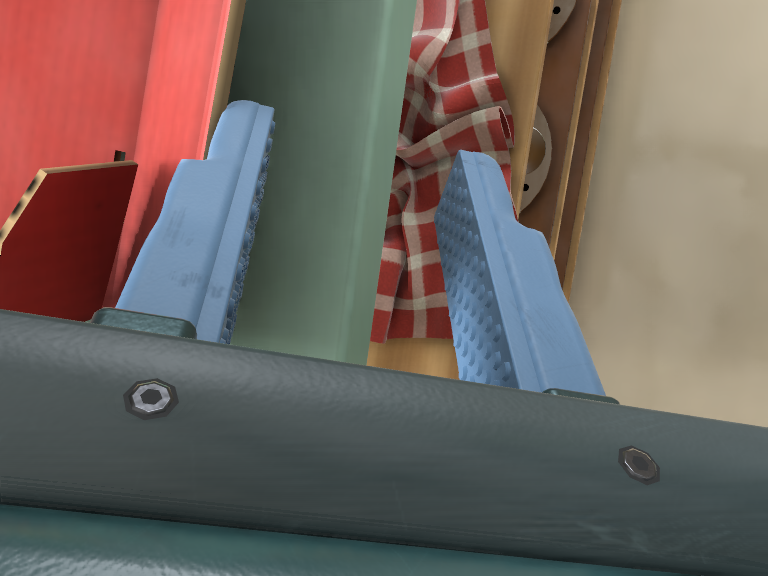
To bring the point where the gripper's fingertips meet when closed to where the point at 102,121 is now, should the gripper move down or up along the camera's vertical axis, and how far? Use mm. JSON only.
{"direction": "up", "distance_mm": 30}

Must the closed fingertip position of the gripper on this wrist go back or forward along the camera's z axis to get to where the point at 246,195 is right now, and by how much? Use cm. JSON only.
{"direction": "back", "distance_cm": 3.9}

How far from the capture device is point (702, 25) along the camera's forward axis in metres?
0.85

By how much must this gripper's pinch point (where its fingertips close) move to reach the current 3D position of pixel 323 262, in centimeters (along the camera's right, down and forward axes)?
(-1.3, 2.1, 4.6)

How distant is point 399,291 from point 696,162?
598mm

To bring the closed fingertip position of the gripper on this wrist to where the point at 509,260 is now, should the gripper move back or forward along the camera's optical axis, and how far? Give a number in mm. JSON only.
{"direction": "back", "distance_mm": 35}

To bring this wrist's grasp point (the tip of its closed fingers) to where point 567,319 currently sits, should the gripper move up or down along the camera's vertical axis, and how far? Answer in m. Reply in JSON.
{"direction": "down", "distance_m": 0.034}

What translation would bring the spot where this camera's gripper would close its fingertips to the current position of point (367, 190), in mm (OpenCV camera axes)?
(1, 0, 41)

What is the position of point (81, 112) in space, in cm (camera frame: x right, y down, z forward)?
(-10.8, -6.3, 22.6)

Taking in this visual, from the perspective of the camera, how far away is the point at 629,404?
920mm

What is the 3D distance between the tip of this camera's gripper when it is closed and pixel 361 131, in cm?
4.3

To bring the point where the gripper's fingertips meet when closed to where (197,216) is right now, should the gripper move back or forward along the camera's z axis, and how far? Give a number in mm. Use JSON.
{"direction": "back", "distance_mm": 48}

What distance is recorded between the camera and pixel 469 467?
62 millimetres

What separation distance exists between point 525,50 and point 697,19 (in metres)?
0.56

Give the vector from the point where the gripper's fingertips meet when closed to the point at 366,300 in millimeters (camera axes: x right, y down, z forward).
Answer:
(0, 33, 55)

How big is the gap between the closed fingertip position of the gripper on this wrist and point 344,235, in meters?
0.04

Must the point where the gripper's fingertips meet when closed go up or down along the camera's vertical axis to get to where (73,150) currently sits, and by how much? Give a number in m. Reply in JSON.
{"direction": "up", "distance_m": 0.021}

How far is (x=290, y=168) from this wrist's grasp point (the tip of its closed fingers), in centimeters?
5.5

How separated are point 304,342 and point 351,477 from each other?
0.474 ft

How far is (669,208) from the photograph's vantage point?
34.81 inches
